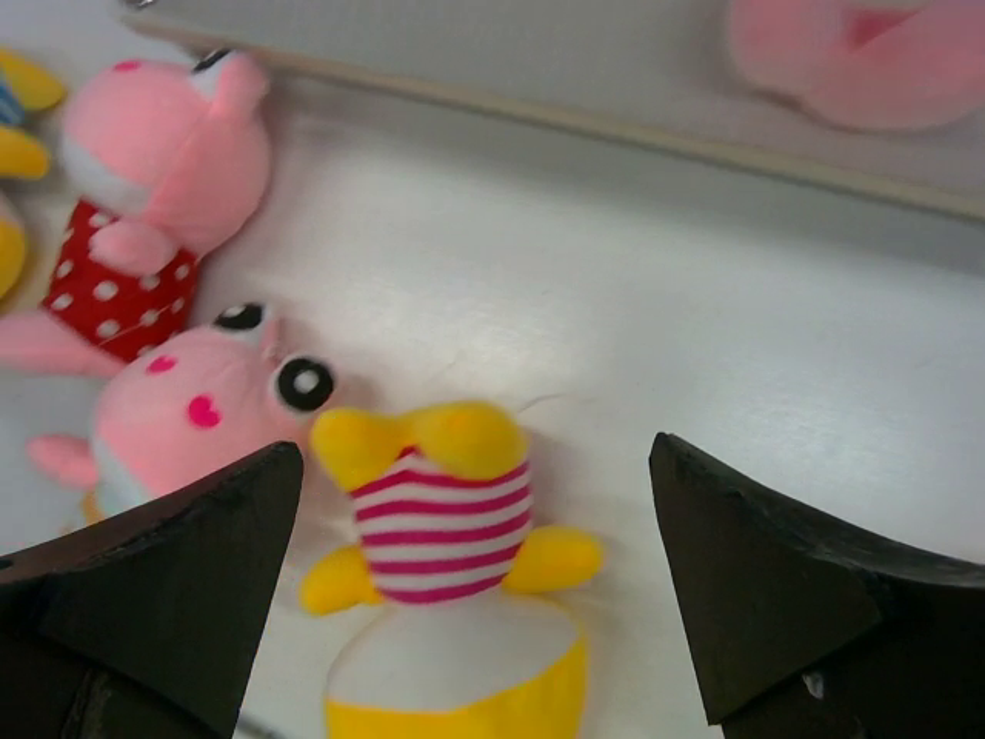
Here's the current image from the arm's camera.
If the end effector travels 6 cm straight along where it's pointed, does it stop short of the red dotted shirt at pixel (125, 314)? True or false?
True.

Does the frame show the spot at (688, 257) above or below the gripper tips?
The spot at (688, 257) appears above the gripper tips in the frame.

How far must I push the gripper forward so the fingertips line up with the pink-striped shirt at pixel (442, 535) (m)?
About 0.029 m.

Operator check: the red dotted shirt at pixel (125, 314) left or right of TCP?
Pretty sure it's left.

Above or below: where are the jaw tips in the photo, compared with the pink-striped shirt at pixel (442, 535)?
The jaw tips appear above the pink-striped shirt at pixel (442, 535) in the photo.

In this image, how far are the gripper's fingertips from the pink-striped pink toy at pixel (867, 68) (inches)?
The pink-striped pink toy at pixel (867, 68) is 6.7 in away.

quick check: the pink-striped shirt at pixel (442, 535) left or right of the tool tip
The pink-striped shirt at pixel (442, 535)? left.

